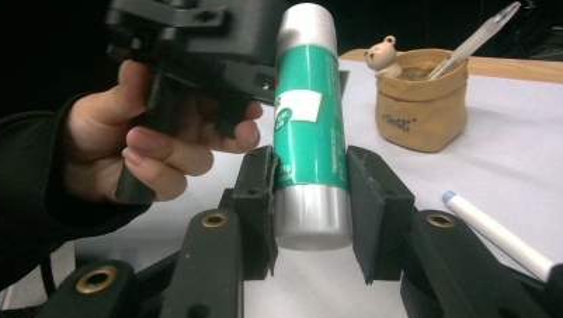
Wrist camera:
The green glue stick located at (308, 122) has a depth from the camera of 8.7 cm.
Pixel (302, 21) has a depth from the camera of 10.6 cm.
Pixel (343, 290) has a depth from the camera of 20.8 cm.
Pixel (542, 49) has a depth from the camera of 154.7 cm.
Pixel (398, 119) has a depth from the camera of 29.0 cm.
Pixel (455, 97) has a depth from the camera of 26.6 cm.
